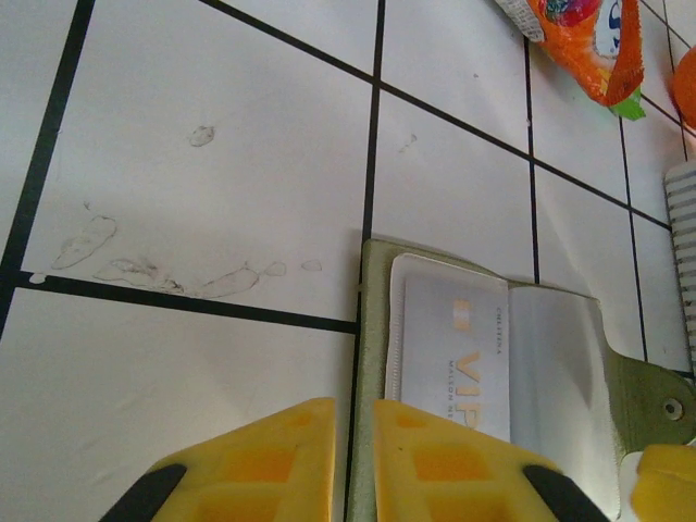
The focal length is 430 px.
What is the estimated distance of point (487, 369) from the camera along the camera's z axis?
0.521 ft

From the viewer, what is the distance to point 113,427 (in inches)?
4.14

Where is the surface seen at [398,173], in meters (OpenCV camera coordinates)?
(0.021, -0.036, 0.171)

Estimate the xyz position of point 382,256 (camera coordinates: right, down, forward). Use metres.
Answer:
(0.013, -0.003, 0.153)

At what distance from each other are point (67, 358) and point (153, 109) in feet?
0.237

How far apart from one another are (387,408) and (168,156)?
0.093 metres

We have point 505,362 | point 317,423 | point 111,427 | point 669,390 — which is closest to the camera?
point 317,423

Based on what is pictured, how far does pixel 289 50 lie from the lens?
0.154m

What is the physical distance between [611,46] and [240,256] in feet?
0.730

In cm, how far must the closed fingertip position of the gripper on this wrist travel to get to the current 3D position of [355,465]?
4.6

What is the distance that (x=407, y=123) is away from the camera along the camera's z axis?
0.587 ft

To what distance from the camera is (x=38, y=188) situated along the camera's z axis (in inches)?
4.16

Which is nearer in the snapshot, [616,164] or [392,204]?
[392,204]

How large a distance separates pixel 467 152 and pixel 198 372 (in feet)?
0.484

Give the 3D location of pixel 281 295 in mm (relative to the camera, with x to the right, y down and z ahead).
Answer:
(-20, 10, 135)

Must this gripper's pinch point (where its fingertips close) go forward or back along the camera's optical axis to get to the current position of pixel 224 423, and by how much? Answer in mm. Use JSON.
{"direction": "forward", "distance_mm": 25}

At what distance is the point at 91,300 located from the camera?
0.353 feet

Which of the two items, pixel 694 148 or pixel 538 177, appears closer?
pixel 538 177

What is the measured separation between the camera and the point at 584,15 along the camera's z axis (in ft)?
0.679

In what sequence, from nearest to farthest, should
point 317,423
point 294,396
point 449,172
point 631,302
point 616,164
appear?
point 317,423, point 294,396, point 449,172, point 631,302, point 616,164

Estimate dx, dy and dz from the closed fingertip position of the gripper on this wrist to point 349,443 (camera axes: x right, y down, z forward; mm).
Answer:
(0, 23, 43)

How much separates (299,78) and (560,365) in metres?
0.159

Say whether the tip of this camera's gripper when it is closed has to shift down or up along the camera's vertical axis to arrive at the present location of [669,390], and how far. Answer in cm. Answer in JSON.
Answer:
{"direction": "down", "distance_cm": 3.2}

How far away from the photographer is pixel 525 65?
236 millimetres

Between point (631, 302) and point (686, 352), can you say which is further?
point (686, 352)

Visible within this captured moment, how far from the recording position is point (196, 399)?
116 mm

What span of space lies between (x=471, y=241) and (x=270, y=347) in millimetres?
102
